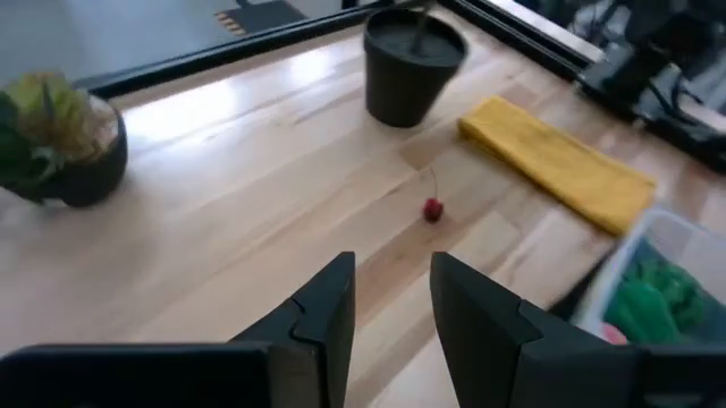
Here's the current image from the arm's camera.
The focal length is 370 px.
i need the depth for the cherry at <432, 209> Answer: The picture puts the cherry at <432, 209> at a depth of 37.2 centimeters.
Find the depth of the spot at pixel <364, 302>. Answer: The estimated depth of the spot at pixel <364, 302> from the camera is 31.5 centimeters.
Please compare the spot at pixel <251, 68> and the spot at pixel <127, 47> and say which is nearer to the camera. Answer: In the depth comparison of the spot at pixel <251, 68> and the spot at pixel <127, 47>, the closer one is the spot at pixel <251, 68>.
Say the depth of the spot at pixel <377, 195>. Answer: The distance between the lens and the spot at pixel <377, 195> is 38.6 centimeters.
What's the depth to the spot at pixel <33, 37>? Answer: The spot at pixel <33, 37> lies at roughly 181.7 centimeters from the camera.
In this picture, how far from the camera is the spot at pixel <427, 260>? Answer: From the viewpoint of this photo, the spot at pixel <427, 260> is 35.1 centimeters away.
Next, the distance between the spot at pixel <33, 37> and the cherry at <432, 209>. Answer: Taking depth into account, the spot at pixel <33, 37> and the cherry at <432, 209> are 240.4 centimeters apart.
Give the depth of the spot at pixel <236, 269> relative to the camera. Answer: In camera coordinates, the spot at pixel <236, 269> has a depth of 31.1 centimeters.
